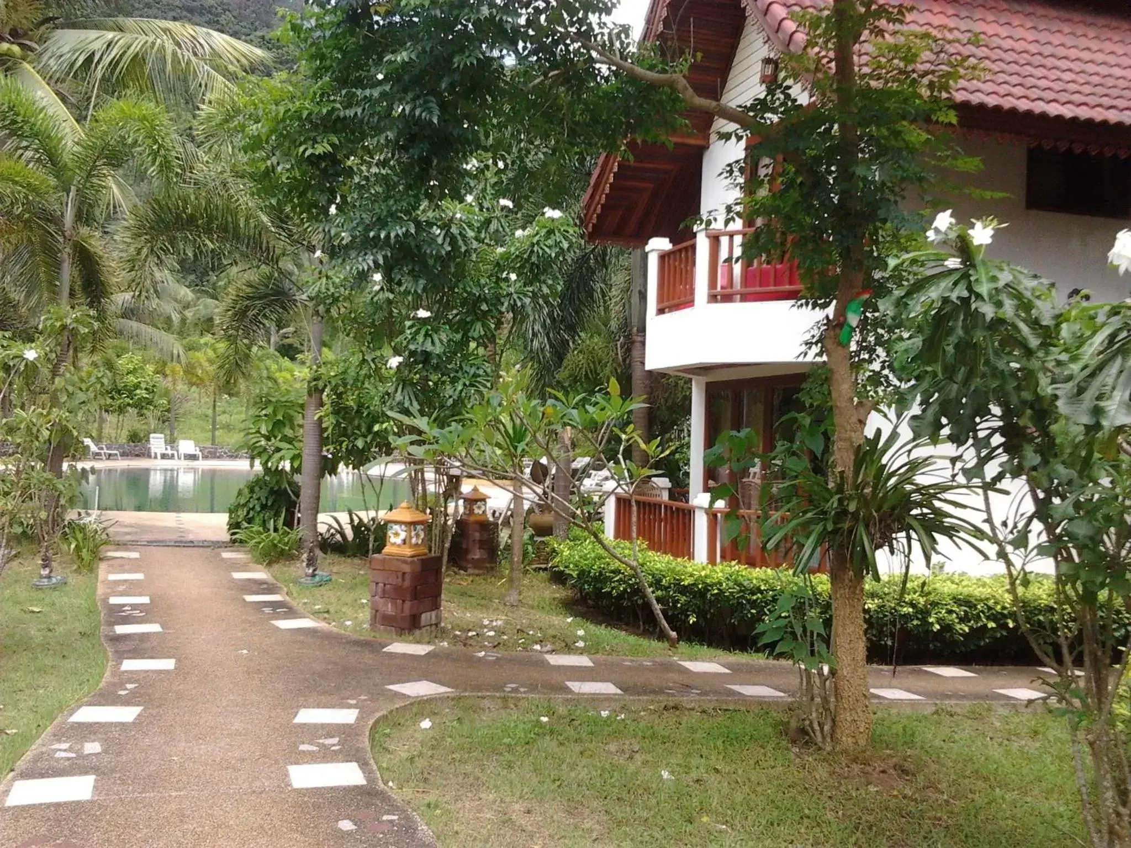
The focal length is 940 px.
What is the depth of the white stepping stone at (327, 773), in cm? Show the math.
Edges: (289, 777), (363, 773)
Real size ≈ 33.9 cm
Apparent size = sqrt((363 - 289)^2 + (777 - 773)^2) = 74 px
Distance = focal length * real size / apparent size = 940 * 33.9 / 74 = 430.6 cm
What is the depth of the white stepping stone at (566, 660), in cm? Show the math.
Edges: (546, 659), (591, 661)
Real size ≈ 34.7 cm
Apparent size = sqrt((591 - 546)^2 + (661 - 659)^2) = 45 px
Distance = focal length * real size / apparent size = 940 * 34.7 / 45 = 724.8 cm
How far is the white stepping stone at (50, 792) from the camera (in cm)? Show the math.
Edges: (8, 794), (93, 787)
Real size ≈ 36.0 cm
Apparent size = sqrt((93 - 8)^2 + (794 - 787)^2) = 85 px
Distance = focal length * real size / apparent size = 940 * 36.0 / 85 = 398.1 cm
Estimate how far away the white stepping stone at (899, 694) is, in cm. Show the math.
Edges: (870, 692), (921, 696)
Real size ≈ 35.2 cm
Apparent size = sqrt((921 - 870)^2 + (696 - 692)^2) = 51 px
Distance = focal length * real size / apparent size = 940 * 35.2 / 51 = 648.8 cm
